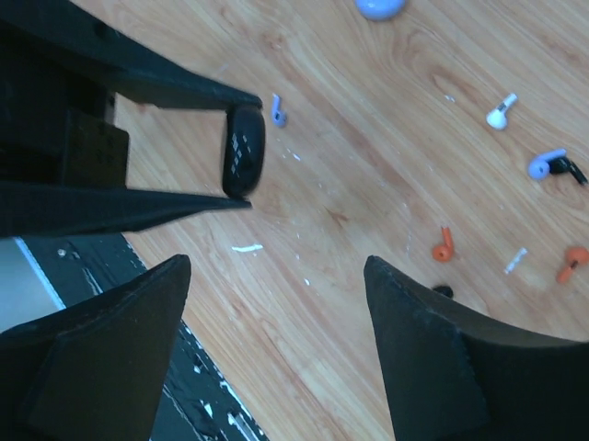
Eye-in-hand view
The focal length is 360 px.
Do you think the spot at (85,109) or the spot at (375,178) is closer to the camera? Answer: the spot at (85,109)
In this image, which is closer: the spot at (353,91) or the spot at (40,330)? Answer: the spot at (40,330)
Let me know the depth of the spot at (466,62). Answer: 32.3 centimeters
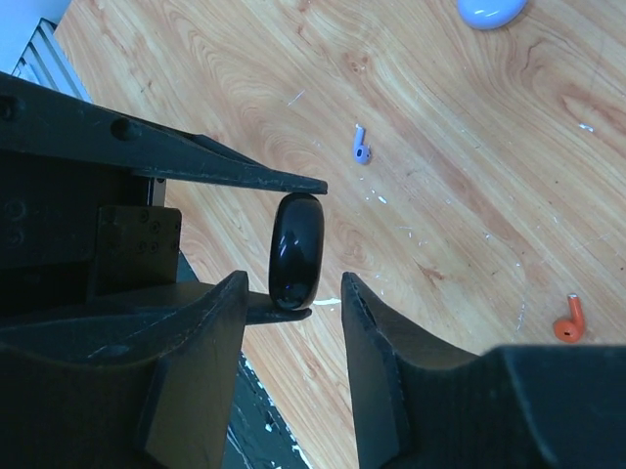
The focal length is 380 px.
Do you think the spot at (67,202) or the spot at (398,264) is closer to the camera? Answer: the spot at (67,202)
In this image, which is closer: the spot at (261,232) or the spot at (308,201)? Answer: the spot at (308,201)
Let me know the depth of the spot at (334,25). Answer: 34.9 centimeters
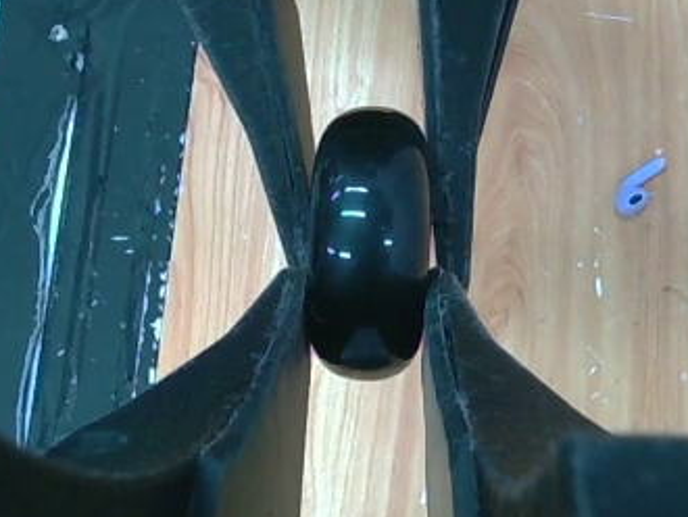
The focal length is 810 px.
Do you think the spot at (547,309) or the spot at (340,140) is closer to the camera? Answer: the spot at (340,140)
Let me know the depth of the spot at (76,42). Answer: 43.9 centimeters
